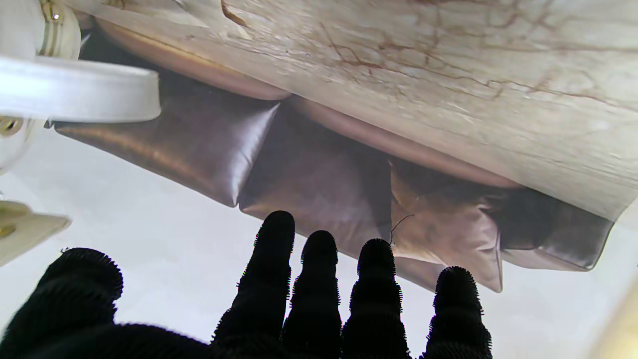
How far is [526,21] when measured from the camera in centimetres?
7.3

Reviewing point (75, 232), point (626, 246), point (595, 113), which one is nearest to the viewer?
point (595, 113)

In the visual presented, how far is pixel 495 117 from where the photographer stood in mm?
162

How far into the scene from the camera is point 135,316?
0.482m

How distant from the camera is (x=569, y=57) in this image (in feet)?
0.261

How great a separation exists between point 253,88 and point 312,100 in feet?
0.369

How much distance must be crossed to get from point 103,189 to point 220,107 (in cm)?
26.1

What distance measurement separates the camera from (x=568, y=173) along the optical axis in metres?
0.229

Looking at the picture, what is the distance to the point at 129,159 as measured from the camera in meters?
0.489

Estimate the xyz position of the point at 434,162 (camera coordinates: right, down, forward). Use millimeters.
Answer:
(200, -43, 445)

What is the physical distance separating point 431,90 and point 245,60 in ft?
0.798

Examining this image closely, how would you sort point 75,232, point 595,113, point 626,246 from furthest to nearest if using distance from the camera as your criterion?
point 75,232
point 626,246
point 595,113

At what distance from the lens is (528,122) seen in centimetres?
14.8

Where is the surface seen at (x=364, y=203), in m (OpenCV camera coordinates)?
(0.087, 0.024, 0.456)

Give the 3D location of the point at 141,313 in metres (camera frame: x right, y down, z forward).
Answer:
(-0.304, 0.222, 0.481)

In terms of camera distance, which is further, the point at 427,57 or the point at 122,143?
the point at 122,143

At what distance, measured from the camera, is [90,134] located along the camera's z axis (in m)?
0.496

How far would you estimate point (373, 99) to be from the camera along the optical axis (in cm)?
24.4

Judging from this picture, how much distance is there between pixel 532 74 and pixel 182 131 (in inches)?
19.60

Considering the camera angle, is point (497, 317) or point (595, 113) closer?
point (595, 113)

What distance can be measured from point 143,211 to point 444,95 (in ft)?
1.668

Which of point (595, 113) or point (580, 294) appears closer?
point (595, 113)

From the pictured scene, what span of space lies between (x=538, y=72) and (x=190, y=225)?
1.619 feet
